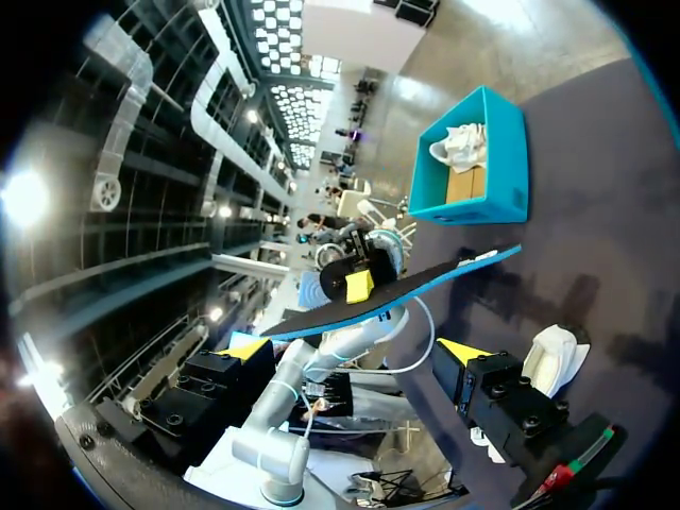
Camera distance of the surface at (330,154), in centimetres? Roughly 702.1 centimetres from the viewpoint.
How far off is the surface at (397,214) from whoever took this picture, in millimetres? Somewhere near 3478 millimetres.
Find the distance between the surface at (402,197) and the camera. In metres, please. 3.383 metres.
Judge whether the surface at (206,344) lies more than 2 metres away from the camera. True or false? true
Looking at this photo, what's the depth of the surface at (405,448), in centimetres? Around 168.9 centimetres.
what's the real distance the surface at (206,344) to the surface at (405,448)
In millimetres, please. ~6059 millimetres
